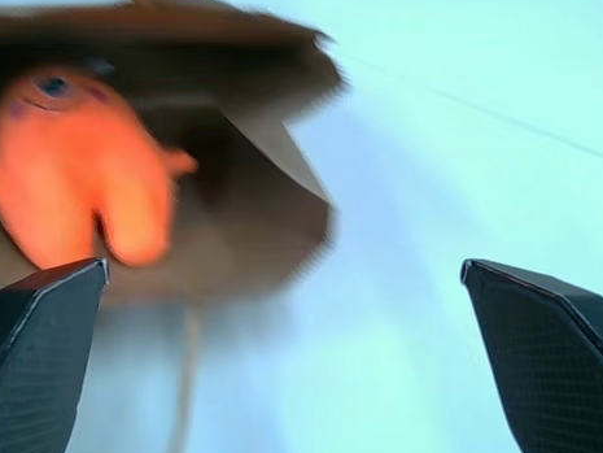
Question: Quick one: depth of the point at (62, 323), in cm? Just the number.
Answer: 8

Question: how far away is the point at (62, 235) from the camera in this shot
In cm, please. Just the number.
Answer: 20

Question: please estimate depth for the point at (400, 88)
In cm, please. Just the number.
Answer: 39

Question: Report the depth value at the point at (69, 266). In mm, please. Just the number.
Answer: 92

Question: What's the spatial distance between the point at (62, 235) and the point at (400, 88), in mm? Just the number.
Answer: 275

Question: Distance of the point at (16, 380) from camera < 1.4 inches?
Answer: No.

